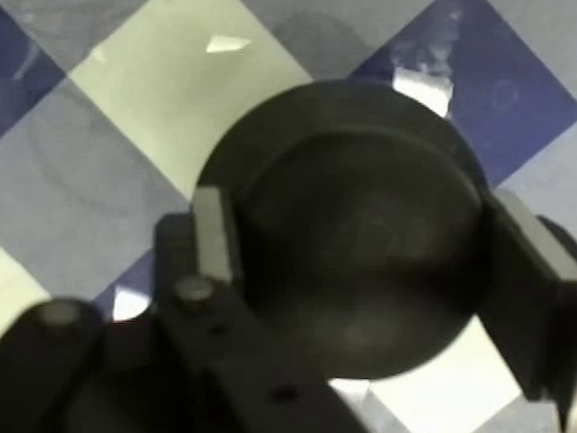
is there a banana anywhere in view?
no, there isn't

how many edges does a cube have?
a cube has 12 edges.

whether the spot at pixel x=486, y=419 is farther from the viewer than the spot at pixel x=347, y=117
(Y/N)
Y.

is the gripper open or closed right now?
it's open, with its jaws spread wide apart.

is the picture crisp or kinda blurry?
kinda blurry

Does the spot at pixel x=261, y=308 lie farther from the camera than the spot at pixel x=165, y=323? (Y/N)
Y.

